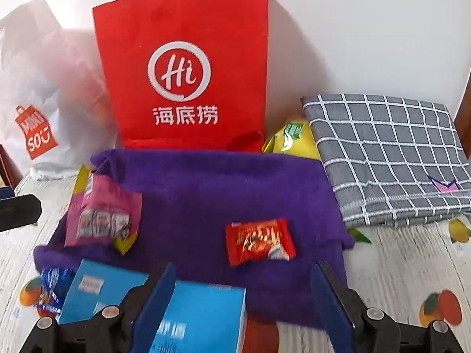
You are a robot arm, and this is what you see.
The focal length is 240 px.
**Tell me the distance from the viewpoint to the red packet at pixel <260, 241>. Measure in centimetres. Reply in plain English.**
The red packet at pixel <260, 241> is at a depth of 25.0 centimetres.

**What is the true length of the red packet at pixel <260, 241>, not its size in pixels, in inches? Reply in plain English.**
Lengthwise, the red packet at pixel <260, 241> comes in at around 2.8 inches.

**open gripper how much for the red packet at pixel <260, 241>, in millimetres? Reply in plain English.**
The real width of the red packet at pixel <260, 241> is roughly 42 millimetres.

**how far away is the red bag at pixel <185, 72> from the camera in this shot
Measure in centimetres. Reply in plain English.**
The red bag at pixel <185, 72> is at a depth of 27.0 centimetres.

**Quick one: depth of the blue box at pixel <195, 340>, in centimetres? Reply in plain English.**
The depth of the blue box at pixel <195, 340> is 14.6 centimetres.

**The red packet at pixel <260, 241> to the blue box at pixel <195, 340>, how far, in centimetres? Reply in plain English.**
The Euclidean distance from the red packet at pixel <260, 241> to the blue box at pixel <195, 340> measures 12.8 centimetres.

